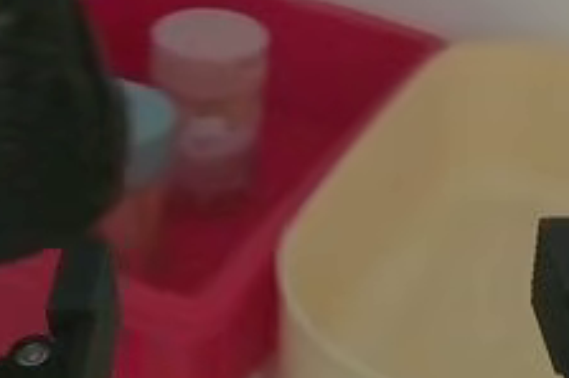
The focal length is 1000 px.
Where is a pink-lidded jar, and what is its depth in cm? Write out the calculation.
Location: (212, 52)
Opposite edges: (200, 201), (212, 9)
Apparent size = sqrt((212 - 200)^2 + (201 - 9)^2) = 192 px
True size: about 8.4 cm
Distance = focal length * true size / apparent size = 1000 * 8.4 / 192 = 43.8 cm
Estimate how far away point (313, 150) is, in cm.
48.4
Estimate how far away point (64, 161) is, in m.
0.23
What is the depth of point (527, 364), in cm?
38.1
